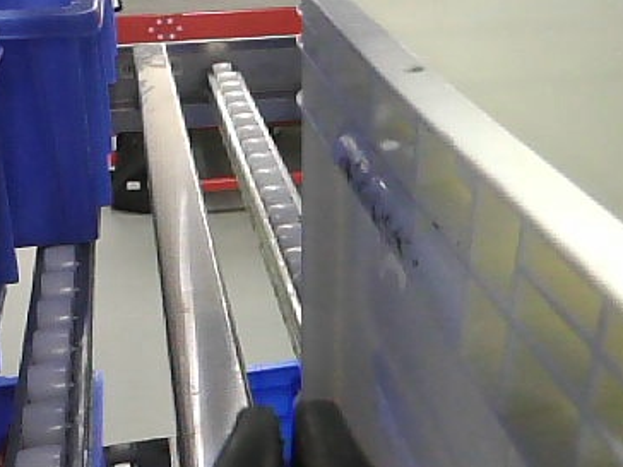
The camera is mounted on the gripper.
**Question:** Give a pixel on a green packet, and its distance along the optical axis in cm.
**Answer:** not visible

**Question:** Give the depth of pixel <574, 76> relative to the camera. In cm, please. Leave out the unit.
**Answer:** 36.9

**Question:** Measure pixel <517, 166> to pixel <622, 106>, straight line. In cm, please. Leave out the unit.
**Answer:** 23.2

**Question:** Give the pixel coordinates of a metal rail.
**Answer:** <187, 305>

